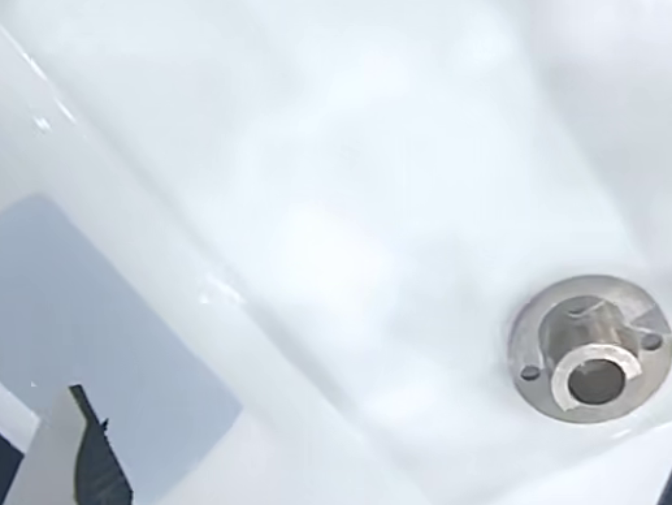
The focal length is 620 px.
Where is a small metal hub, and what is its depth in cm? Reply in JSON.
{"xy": [588, 350], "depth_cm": 20.8}
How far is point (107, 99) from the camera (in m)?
0.191
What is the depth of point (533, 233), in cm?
20.2
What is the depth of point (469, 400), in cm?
23.2
